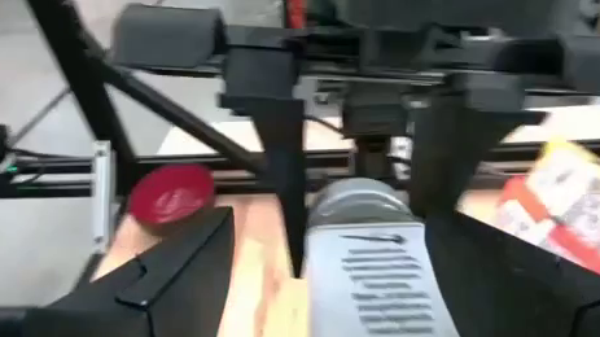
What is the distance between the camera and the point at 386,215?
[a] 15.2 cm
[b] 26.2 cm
a
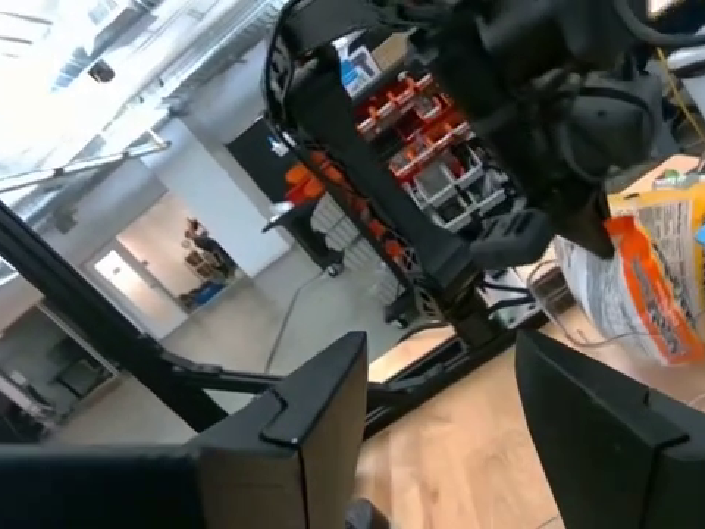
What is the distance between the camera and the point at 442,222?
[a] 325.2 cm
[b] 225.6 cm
b
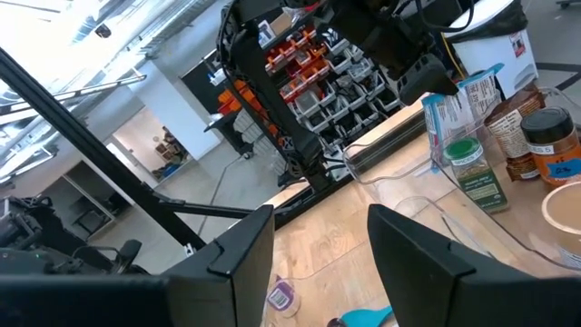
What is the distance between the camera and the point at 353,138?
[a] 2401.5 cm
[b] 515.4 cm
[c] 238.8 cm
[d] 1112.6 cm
c
